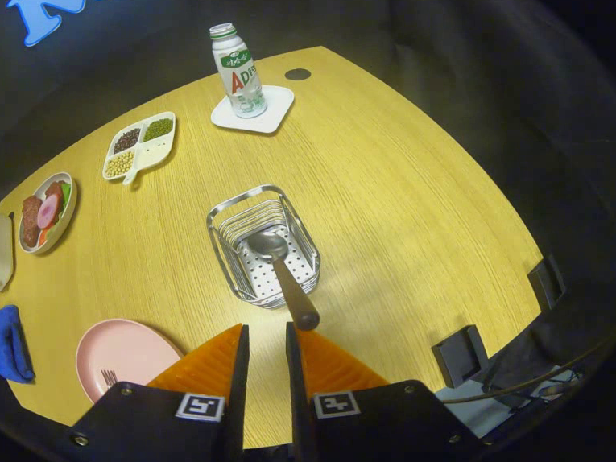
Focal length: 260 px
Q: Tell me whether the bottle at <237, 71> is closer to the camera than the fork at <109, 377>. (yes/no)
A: no
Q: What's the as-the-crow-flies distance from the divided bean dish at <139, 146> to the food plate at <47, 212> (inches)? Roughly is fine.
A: roughly 10 inches
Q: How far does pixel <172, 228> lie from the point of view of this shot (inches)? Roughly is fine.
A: roughly 13 inches
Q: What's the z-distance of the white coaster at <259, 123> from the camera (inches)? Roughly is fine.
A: roughly 16 inches
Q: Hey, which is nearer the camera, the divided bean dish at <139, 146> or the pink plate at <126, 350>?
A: the pink plate
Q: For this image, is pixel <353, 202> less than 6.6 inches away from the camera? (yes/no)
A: no
